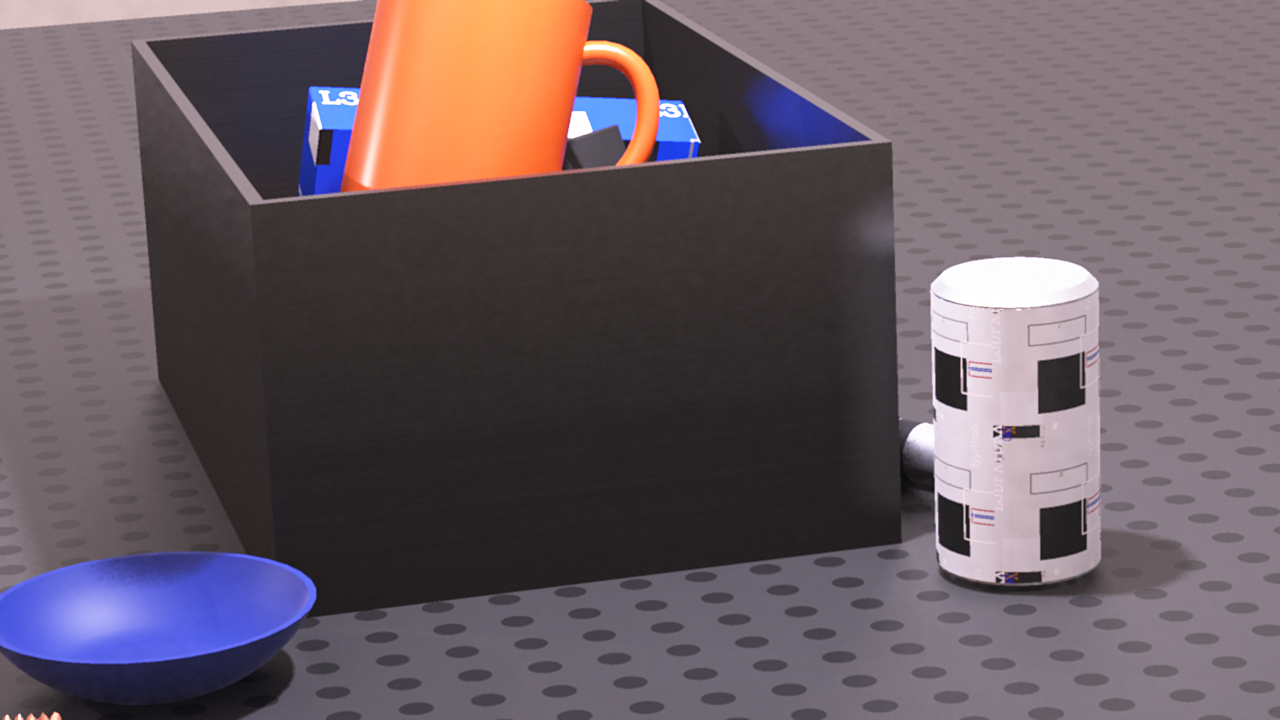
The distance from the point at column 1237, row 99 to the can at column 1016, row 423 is 1.0 meters.
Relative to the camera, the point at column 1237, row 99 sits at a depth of 2.3 meters.
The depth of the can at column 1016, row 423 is 1.4 meters.
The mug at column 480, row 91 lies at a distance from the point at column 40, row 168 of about 0.9 meters.
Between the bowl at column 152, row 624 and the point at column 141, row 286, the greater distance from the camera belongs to the point at column 141, row 286.
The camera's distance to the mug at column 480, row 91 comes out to 1.5 meters.
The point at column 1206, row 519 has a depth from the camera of 1.5 meters.
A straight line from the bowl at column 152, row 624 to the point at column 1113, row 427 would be 0.5 meters long.
